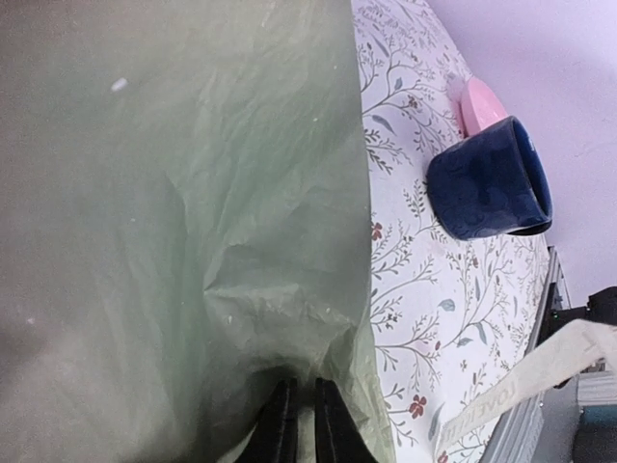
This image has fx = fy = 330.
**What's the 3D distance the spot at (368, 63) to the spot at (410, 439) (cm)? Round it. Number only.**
30

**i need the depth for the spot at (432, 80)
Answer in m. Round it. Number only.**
0.35

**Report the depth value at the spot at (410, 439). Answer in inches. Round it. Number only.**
7

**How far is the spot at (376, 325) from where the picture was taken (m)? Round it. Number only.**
0.18

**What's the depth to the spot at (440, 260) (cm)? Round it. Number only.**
24

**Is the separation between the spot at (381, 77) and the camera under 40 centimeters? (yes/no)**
yes

